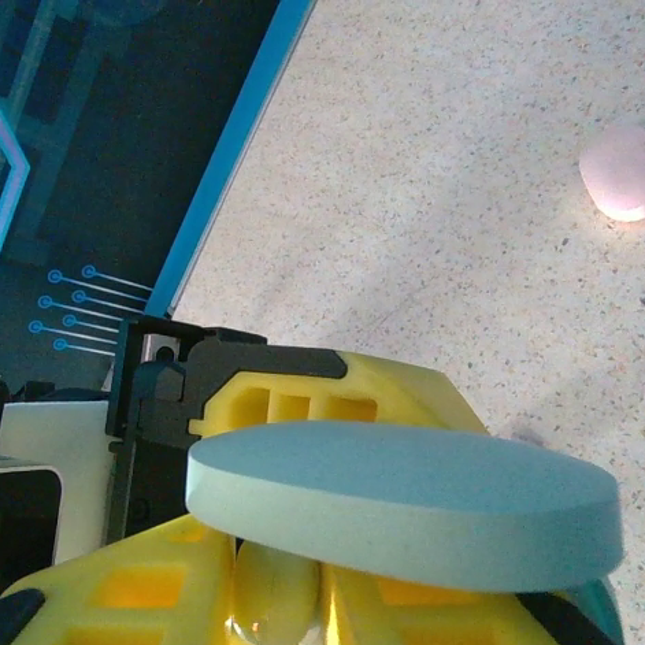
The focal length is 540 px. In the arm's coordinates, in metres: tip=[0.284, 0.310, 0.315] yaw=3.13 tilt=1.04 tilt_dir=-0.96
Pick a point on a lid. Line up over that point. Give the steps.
Lid: at (403, 501)
Spot straight below the gripper: (275, 533)
Error right in the picture ≈ 0.038 m
Error up in the picture ≈ 0.004 m
Picture right, in the arm's axes = (cos(yaw), sin(yaw)) = (cos(3.13), sin(3.13)) = (-1.000, 0.012)
Picture up, in the arm's axes = (-sin(yaw), cos(yaw)) = (-0.012, -1.000)
Move = error right × picture right + error up × picture up = 0.038 × (-1.000, 0.012) + 0.004 × (-0.012, -1.000) = (-0.038, -0.004) m
Goal = tip + move = (0.284, 0.310) + (-0.038, -0.004) = (0.246, 0.306) m
Distance to move = √((-0.038)² + (-0.004)²) = 0.038 m
Lined up before the move (within 0.02 m)? 0.038 ≥ 0.02, so no
